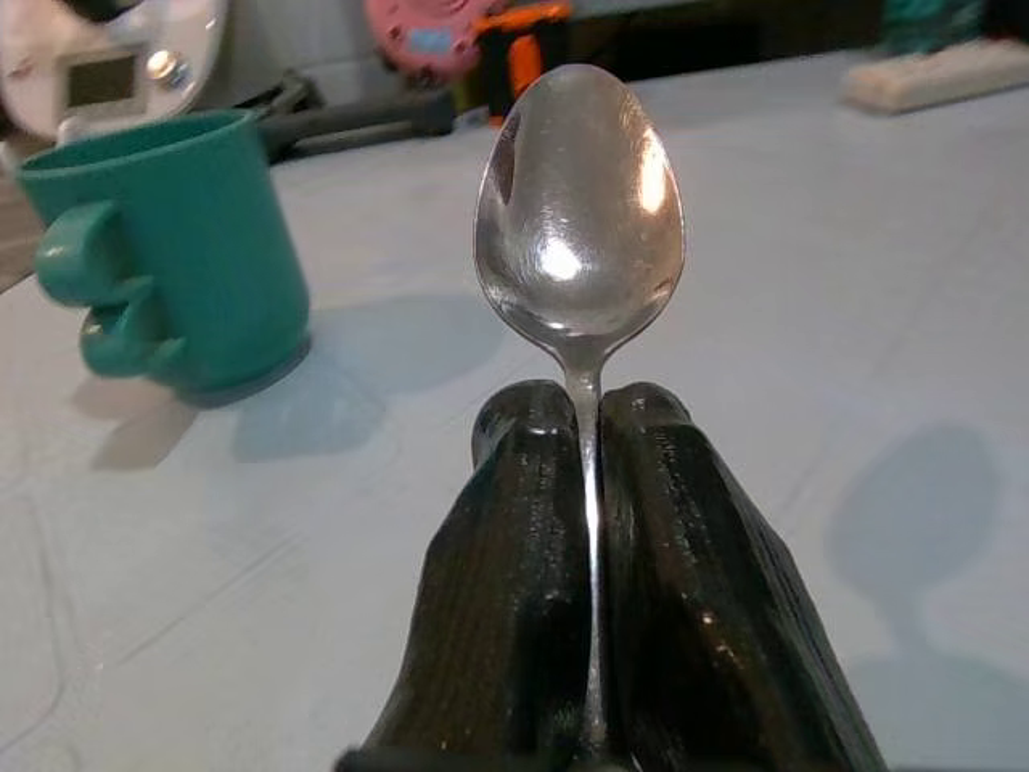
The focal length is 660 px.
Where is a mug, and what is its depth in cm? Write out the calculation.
Position in the image: (166, 240)
Opposite edges: (46, 292), (289, 234)
Apparent span = √((289 - 46)² + (292 - 234)²) = 250 px
Physical span ≈ 8.4 cm
Depth = focal length · physical span / apparent span = 660 · 8.4 / 250 = 22.2 cm
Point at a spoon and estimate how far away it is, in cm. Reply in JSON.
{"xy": [581, 245], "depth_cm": 11.7}
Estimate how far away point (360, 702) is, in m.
0.140
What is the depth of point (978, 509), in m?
0.159
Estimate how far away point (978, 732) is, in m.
0.119
